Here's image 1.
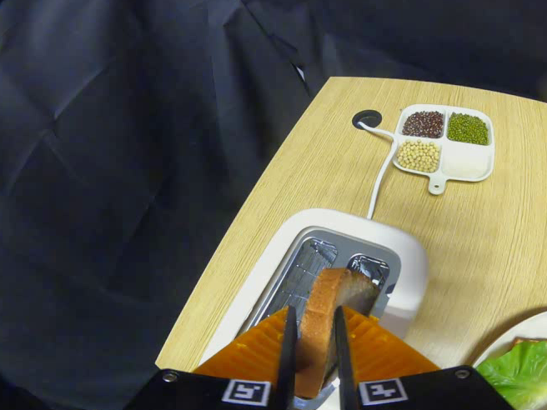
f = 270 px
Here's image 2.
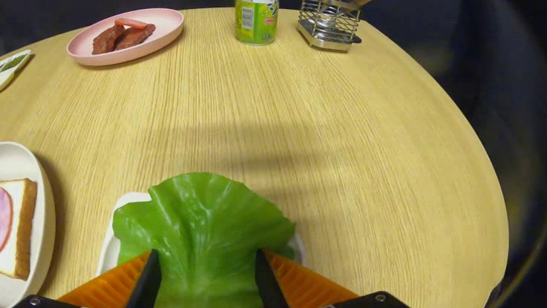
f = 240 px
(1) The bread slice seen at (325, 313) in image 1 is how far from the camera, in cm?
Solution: 11.8 cm.
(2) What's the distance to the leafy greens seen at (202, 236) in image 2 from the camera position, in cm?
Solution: 13.5 cm.
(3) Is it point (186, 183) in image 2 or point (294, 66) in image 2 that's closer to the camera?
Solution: Point (186, 183) in image 2.
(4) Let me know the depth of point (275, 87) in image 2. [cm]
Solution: 26.7 cm.
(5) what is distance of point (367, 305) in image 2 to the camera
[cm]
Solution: 7.4 cm.
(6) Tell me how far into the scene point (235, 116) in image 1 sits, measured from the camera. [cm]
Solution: 76.8 cm.
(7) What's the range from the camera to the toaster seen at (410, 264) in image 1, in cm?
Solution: 15.3 cm.
